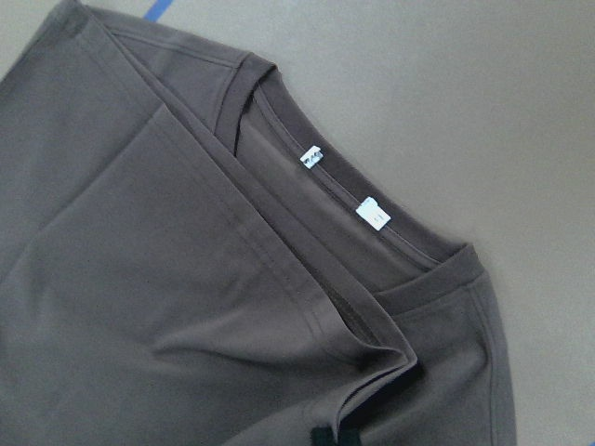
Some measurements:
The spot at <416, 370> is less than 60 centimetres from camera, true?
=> Yes
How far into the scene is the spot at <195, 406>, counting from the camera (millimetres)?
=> It's about 298 millimetres away.
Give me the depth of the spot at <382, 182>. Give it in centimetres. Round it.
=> Roughly 27 centimetres from the viewpoint.
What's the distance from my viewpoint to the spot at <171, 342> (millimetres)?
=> 299 millimetres.
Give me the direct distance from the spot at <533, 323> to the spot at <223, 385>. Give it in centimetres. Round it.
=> Estimated: 20 centimetres.
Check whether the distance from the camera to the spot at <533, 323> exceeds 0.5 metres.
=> No
